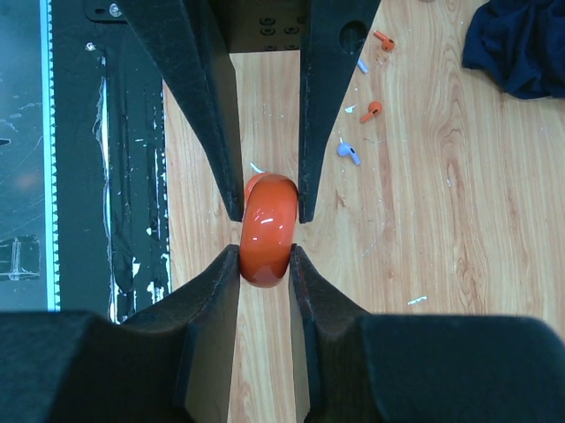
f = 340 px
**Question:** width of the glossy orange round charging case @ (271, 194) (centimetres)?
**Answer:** 1.9

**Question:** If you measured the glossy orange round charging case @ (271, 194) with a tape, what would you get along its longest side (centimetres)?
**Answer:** 4.7

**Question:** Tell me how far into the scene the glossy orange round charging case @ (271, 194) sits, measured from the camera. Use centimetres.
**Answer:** 13.5

